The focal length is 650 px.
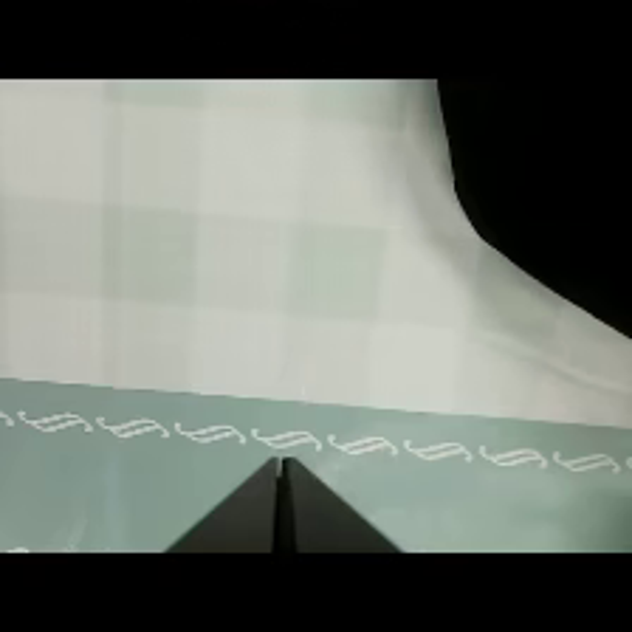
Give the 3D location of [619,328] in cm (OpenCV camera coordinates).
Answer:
(16.0, -1.0, 30.1)

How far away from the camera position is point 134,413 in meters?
0.312

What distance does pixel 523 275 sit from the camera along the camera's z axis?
295 millimetres

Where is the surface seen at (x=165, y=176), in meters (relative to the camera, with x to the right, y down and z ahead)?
(-0.047, -0.076, 0.279)

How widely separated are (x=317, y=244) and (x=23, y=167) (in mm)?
130

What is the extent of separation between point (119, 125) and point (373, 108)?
4.22 inches

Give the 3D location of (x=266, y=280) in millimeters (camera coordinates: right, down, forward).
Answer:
(-4, -32, 293)

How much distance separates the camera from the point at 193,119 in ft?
0.894

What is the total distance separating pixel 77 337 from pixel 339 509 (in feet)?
0.613

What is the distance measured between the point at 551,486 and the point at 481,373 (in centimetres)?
7.3

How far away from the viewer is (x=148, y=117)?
27.2 centimetres

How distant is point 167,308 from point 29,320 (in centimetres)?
6.4

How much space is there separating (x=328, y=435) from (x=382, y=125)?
14.5 cm

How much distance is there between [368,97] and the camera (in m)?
0.271

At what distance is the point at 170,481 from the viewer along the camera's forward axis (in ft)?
1.055

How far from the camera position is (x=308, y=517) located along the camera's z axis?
149 millimetres

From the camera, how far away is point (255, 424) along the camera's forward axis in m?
0.314

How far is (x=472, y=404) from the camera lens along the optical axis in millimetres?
314
